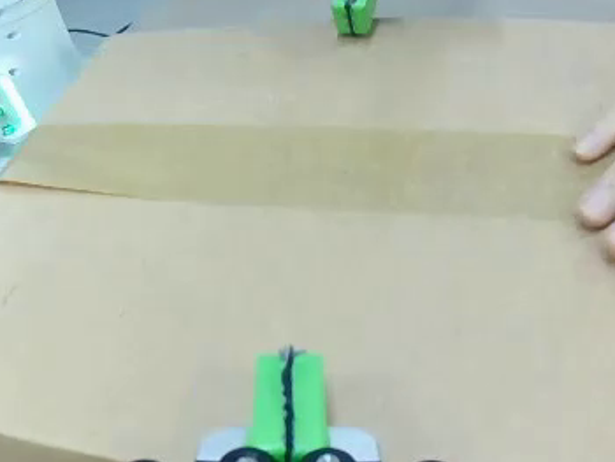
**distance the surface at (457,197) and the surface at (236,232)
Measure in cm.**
About 8.0 cm

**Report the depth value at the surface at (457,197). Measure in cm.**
About 22.1 cm

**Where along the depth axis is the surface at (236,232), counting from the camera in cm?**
About 21.9 cm

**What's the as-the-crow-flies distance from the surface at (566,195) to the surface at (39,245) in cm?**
About 19.7 cm

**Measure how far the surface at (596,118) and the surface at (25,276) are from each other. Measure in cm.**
About 23.6 cm

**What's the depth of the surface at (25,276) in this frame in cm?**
About 21.3 cm

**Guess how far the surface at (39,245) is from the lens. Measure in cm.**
About 22.4 cm

